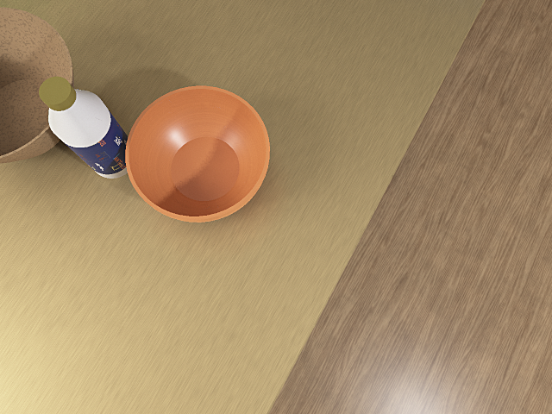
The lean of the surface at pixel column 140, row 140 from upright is 15°.
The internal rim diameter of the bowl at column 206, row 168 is 15.7 cm.
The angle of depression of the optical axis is 74°.
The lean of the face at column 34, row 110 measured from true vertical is 90°.
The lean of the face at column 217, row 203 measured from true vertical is 51°.
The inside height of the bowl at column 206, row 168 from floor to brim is 5.9 cm.
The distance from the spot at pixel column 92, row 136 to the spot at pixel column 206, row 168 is 14.9 cm.
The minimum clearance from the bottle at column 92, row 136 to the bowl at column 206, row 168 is 0.9 cm.
